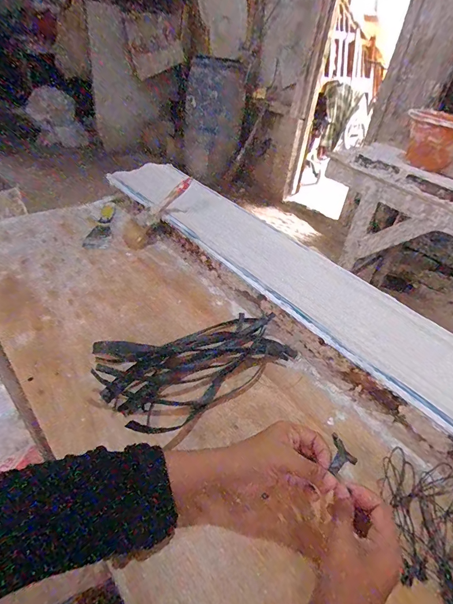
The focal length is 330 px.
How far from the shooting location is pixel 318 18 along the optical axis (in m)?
2.145

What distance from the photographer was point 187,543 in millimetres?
349

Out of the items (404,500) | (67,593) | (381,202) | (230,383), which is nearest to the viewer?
(67,593)

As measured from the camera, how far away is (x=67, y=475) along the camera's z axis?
0.343m

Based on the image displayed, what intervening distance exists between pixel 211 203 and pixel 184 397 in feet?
1.589

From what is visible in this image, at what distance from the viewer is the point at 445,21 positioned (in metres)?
1.587

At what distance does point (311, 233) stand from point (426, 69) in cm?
121.4

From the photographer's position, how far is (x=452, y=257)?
209.1 cm

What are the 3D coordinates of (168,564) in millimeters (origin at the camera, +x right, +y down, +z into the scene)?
(-59, 266, 337)

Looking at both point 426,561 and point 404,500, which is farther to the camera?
point 404,500

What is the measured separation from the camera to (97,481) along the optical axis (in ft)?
1.154

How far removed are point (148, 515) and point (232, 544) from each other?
9.4cm

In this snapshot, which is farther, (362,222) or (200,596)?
(362,222)

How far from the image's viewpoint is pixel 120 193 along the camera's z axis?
0.938 metres

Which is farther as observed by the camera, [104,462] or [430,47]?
[430,47]

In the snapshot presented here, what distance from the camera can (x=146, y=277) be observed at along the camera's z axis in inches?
27.66

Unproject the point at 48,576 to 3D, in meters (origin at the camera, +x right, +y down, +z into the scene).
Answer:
(-0.165, 0.253, 0.307)

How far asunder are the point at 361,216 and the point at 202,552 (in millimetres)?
1394

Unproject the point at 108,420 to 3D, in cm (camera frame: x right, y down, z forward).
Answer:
(-15.8, 15.9, 44.5)

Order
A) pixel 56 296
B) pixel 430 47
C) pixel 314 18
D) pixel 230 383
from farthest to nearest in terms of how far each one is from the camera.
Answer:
pixel 314 18 → pixel 430 47 → pixel 56 296 → pixel 230 383

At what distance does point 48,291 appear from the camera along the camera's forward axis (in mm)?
632

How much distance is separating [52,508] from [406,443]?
1.478 ft

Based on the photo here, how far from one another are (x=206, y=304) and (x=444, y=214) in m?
1.040
